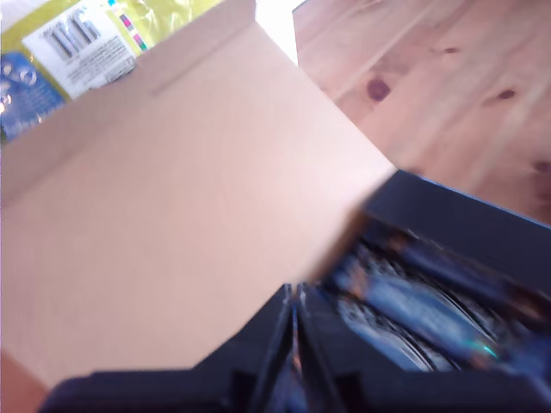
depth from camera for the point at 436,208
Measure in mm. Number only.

240

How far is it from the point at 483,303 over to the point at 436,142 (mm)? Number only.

219

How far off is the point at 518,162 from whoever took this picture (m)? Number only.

0.365

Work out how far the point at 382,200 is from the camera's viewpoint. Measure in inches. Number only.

9.8

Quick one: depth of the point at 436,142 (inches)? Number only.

15.6

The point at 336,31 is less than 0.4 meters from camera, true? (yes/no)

No.

